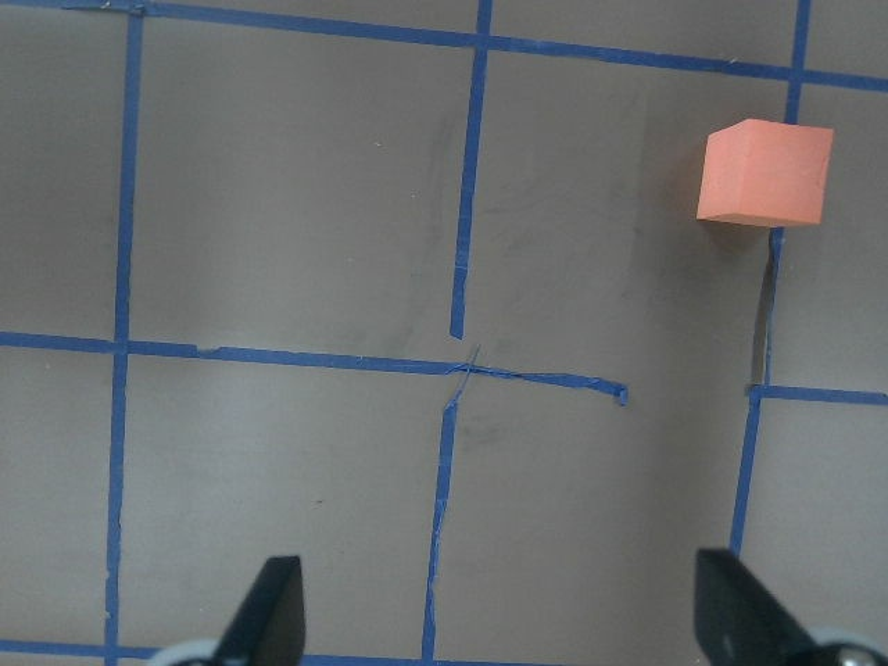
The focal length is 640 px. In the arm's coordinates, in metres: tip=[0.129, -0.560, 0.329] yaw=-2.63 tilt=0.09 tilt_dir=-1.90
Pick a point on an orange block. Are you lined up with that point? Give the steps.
Orange block: pixel (763, 172)
Going straight down, the gripper lands at: (438, 392)
Offset right in the picture ≈ 0.215 m
Offset up in the picture ≈ 0.149 m
Picture right, in the arm's axes = (cos(yaw), sin(yaw)) = (cos(-2.63), sin(-2.63)) = (-0.872, -0.490)
Picture up, in the arm's axes = (-sin(yaw), cos(yaw)) = (0.490, -0.872)
Move = offset right * picture right + offset up * picture up = 0.215 * (-0.872, -0.490) + 0.149 * (0.490, -0.872) = (-0.114, -0.235) m
New position = tip + move = (0.129, -0.560) + (-0.114, -0.235) = (0.015, -0.795) m
Length of the move = sqrt((-0.114)^2 + (-0.235)^2) = 0.261 m
Lined up (within 0.02 m)? 0.261 >= 0.02, so no
